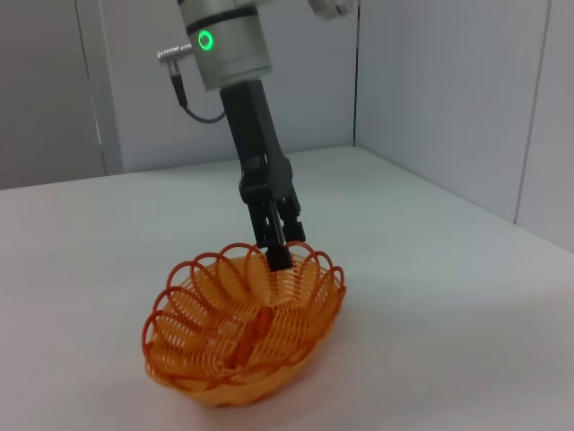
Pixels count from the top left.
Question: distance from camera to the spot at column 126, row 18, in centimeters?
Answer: 81.1

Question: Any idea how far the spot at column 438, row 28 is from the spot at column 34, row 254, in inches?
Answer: 22.8

